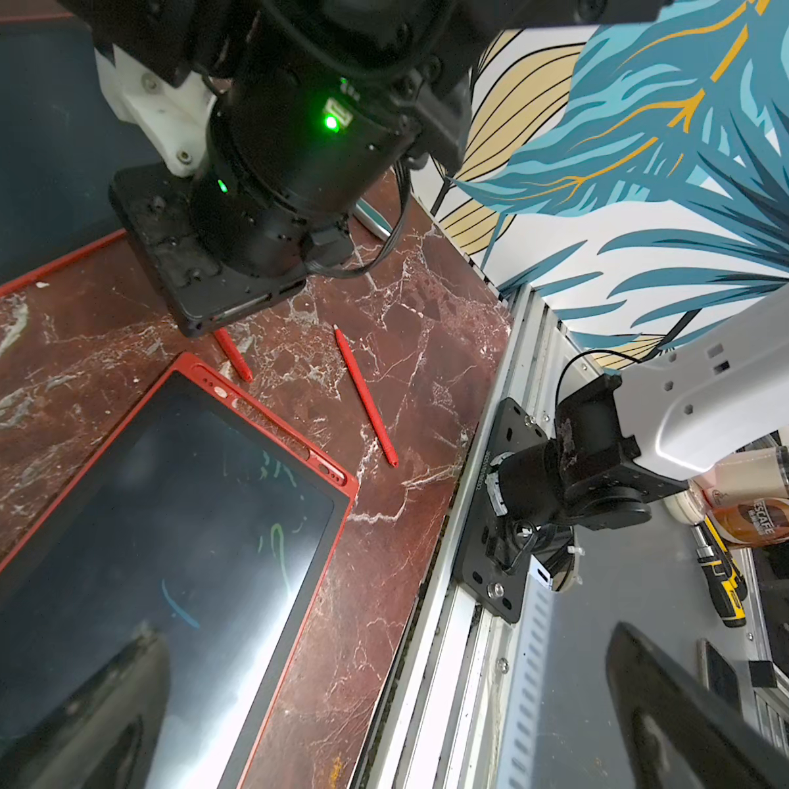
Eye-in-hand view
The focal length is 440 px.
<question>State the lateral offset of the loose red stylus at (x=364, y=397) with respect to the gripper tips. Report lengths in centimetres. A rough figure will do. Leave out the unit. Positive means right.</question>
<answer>-2</answer>
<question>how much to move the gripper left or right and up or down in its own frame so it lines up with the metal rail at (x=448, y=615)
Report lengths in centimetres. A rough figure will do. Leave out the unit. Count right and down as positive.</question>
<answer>(5, 20)</answer>
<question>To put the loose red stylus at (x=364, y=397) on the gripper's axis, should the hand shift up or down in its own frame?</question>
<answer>down</answer>
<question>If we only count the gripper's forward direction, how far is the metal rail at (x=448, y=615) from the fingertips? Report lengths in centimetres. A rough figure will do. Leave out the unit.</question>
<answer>16</answer>
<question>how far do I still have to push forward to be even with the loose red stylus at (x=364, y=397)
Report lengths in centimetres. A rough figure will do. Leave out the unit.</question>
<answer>25</answer>
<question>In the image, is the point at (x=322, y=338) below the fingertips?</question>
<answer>no</answer>
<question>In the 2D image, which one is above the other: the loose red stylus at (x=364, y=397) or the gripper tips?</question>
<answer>the loose red stylus at (x=364, y=397)</answer>
